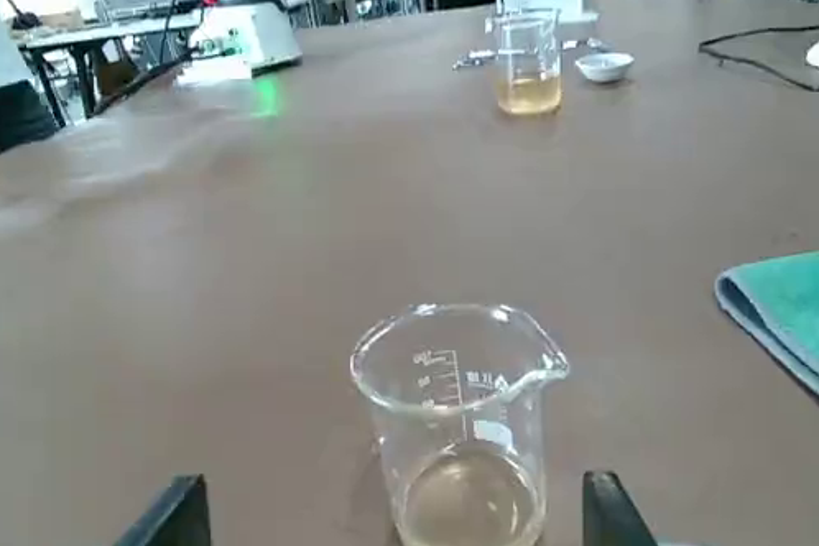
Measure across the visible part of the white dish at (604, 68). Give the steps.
Real span ≈ 5.9 cm
Edges: (578, 68), (629, 68)
Span in pixels = 629 − 578 = 51 px
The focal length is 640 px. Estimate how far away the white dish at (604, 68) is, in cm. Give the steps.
Depth = focal length × real span ÷ span in pixels = 640 × 5.9 ÷ 51 = 74.0 cm
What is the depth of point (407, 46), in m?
1.23
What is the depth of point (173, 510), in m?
0.14
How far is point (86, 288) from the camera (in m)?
0.43
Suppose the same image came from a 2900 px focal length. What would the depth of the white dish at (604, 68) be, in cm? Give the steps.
Depth = focal length × real span ÷ span in pixels = 2900 × 5.9 ÷ 51 = 335.5 cm
